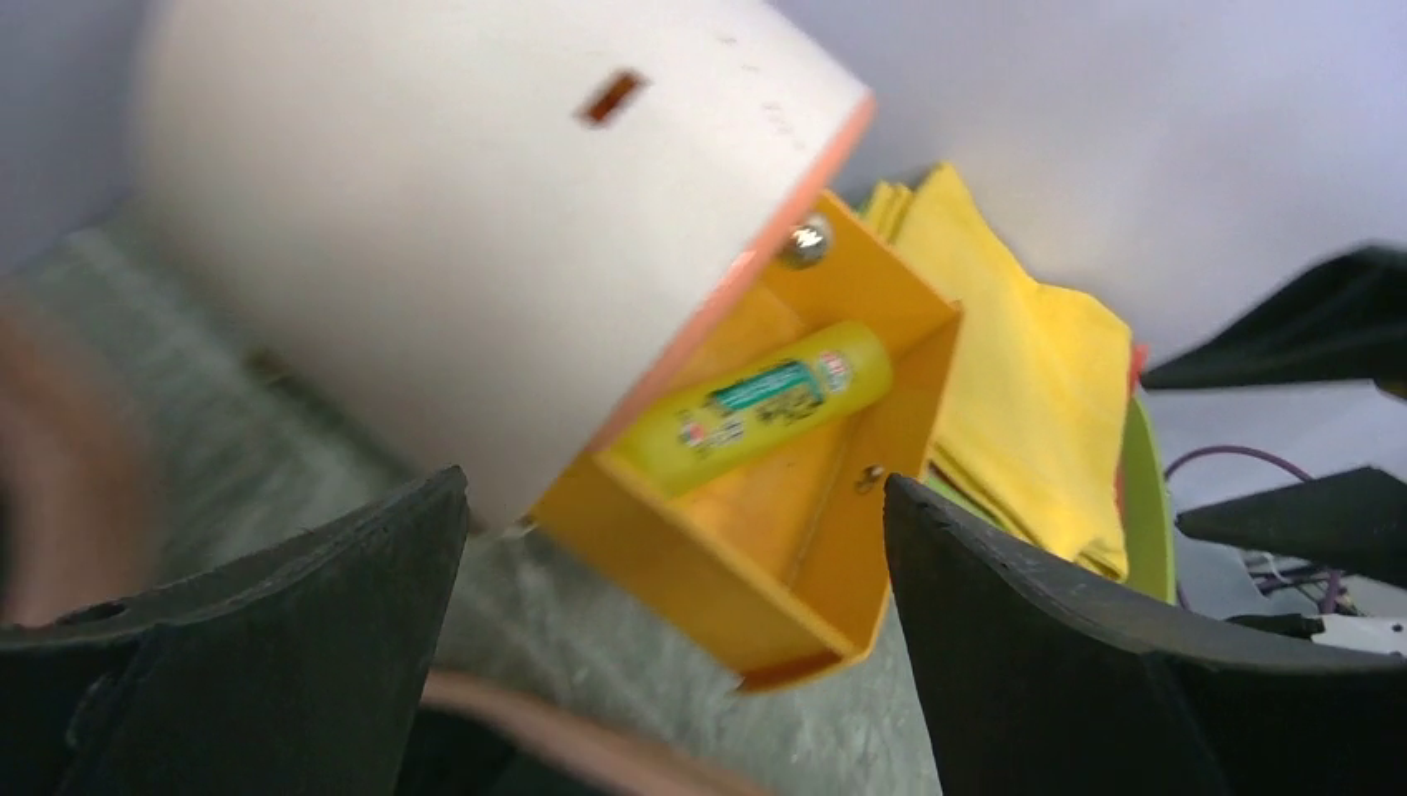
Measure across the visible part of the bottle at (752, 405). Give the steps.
True size ≈ 3.9 cm
Edges: (736, 371), (772, 448)
Size in the image = sqrt((772 - 736)^2 + (448 - 371)^2) = 85 px
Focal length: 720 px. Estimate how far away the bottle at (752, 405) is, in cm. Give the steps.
Depth = focal length * true size / size in the image = 720 * 3.9 / 85 = 33.0 cm
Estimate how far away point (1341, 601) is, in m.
0.660
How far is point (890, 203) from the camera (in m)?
0.563
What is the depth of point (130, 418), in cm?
31.1
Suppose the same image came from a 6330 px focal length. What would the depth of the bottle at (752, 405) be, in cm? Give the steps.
Depth = focal length * true size / size in the image = 6330 * 3.9 / 85 = 290.4 cm
